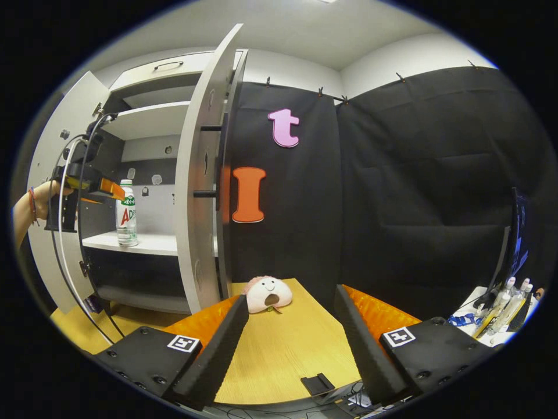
Input: The spot at pixel (279,78) or the spot at pixel (250,137): which one is nearer the camera?
Output: the spot at pixel (250,137)
Input: From where the camera stands, is the spot at pixel (169,128) or the spot at pixel (349,78) closer?
Output: the spot at pixel (169,128)
Input: how far apart the spot at pixel (250,137) and the spot at pixel (249,206)
Output: ~17.8 inches
Input: Say whether the spot at pixel (385,255) is located less than 20 inches from the camera that shot this. Reply YES or NO.
Output: NO
Input: Out of the spot at pixel (249,206) and the spot at pixel (149,117), which one is the farther away?
Output: the spot at pixel (249,206)
